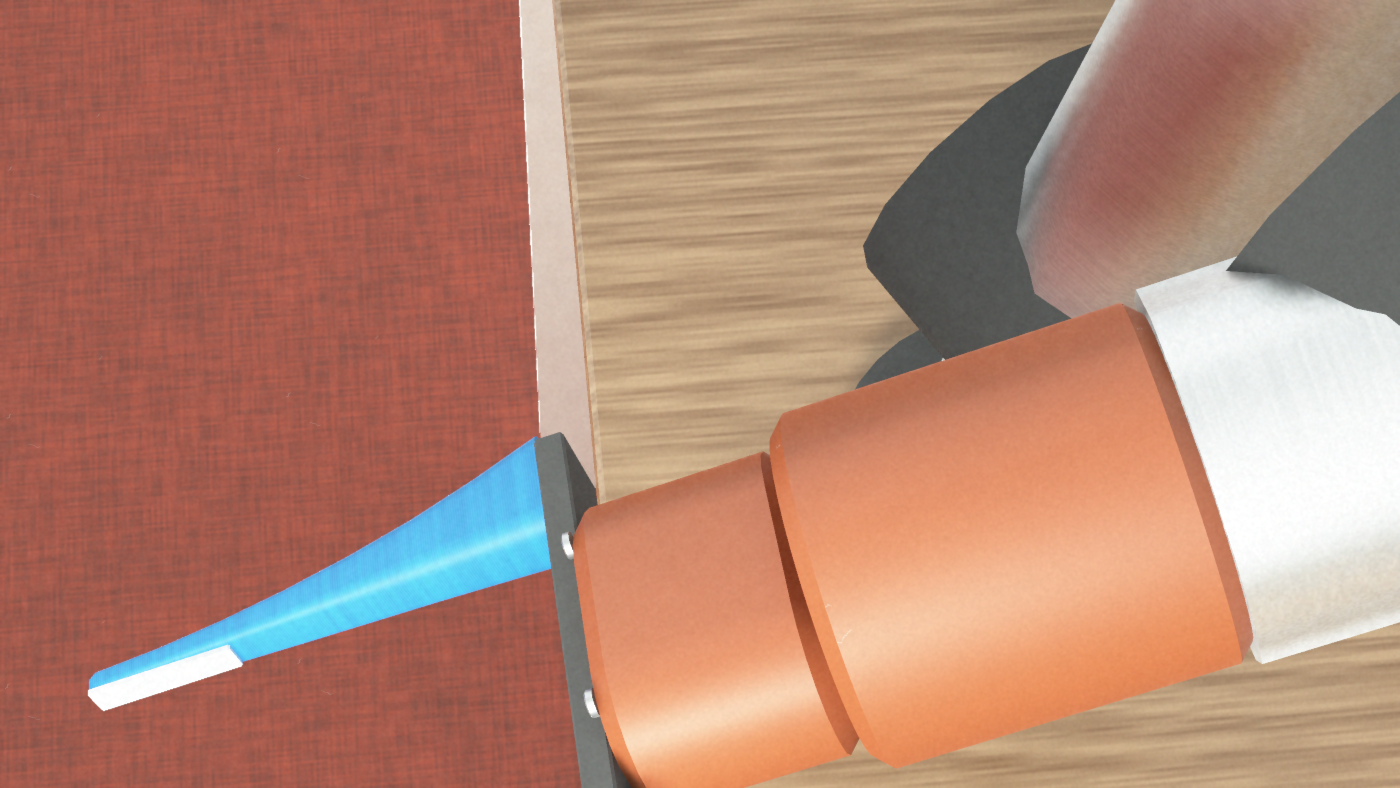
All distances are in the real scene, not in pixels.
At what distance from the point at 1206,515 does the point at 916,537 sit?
4.6 centimetres

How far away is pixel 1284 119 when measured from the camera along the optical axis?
0.492 m

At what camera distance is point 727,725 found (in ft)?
1.284

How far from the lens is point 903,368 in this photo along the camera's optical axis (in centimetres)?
76.7

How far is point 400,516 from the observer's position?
1.549 m

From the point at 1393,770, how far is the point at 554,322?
639 millimetres

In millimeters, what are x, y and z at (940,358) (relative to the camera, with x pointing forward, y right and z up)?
(769, 78, 12)

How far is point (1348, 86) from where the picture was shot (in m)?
0.480

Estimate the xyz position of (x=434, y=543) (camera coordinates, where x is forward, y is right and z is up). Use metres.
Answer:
(0.439, -0.049, -0.028)

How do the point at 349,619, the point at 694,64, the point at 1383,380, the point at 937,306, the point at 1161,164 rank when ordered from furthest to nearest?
the point at 694,64 → the point at 937,306 → the point at 1161,164 → the point at 349,619 → the point at 1383,380

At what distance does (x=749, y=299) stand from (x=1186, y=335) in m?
0.434

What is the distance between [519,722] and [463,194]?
1.233ft

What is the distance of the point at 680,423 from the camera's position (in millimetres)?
794

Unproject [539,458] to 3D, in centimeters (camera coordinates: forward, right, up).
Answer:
(44.1, -3.0, -1.2)

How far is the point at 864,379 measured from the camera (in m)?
0.768

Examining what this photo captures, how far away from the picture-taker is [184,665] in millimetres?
446

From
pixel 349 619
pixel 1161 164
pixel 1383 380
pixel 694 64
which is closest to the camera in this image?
pixel 1383 380

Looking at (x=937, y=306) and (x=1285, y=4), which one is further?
(x=937, y=306)

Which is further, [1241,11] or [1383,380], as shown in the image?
[1241,11]

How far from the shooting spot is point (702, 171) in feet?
2.719

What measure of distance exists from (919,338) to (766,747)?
0.389 metres

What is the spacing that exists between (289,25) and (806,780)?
105.7 centimetres

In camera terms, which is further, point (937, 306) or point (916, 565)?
point (937, 306)
